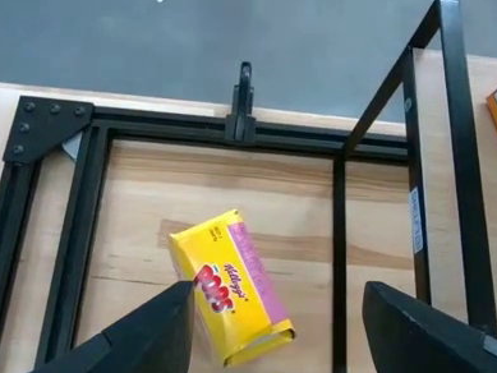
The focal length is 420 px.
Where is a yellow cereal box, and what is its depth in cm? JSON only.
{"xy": [242, 313], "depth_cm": 20.5}
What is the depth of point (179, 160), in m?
0.367
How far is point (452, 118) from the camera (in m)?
0.185
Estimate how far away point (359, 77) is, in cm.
143.9
